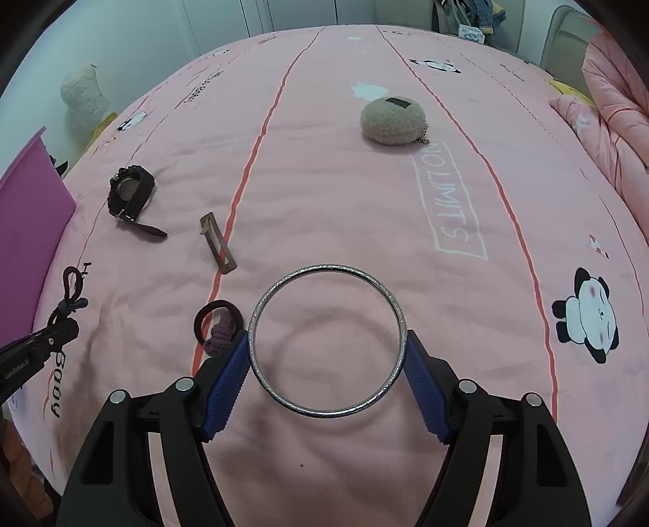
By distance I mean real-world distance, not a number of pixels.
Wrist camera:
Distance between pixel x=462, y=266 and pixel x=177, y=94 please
707 mm
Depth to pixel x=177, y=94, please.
419 mm
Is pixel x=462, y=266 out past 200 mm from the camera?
no
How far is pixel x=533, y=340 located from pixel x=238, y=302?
211 mm
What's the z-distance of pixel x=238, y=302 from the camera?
161 mm
